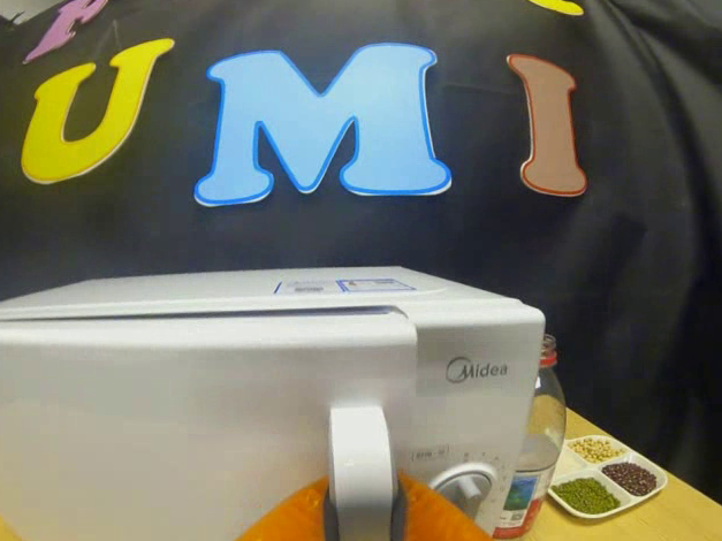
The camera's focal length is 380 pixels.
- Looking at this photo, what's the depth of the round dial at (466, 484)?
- approx. 157 mm
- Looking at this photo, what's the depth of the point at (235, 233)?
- approx. 487 mm
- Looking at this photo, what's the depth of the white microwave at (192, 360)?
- approx. 135 mm
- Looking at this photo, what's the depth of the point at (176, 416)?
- approx. 134 mm
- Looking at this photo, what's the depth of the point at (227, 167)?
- approx. 480 mm
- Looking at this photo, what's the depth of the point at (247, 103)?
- approx. 478 mm
